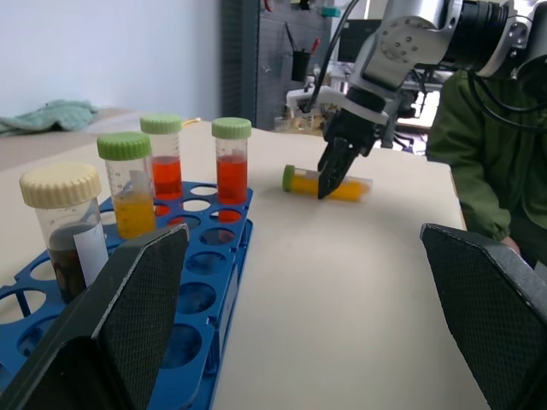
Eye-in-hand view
Input: Give the pixel coordinates of a desk.
Output: (342,283)
